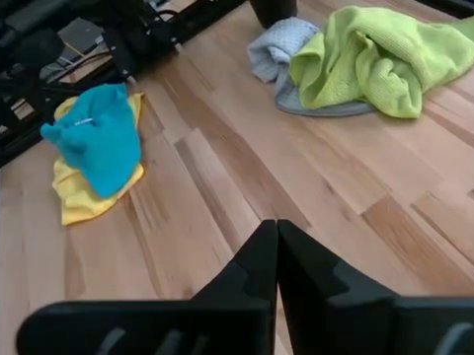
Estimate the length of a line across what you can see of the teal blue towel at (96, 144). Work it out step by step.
True span ≈ 12.3 cm
Edge pixels: (72, 166), (131, 113)
Span in the image = √((131 - 72)² + (166 - 113)²) = 79 px
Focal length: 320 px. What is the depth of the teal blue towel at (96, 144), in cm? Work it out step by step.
Distance = focal length × true span / span in the image = 320 × 12.3 / 79 = 49.8 cm
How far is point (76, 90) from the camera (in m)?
0.593
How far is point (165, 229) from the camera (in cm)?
39.9
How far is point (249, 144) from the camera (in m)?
0.427
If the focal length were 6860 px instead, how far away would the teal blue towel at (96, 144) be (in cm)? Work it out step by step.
Distance = focal length × true span / span in the image = 6860 × 12.3 / 79 = 1068.1 cm
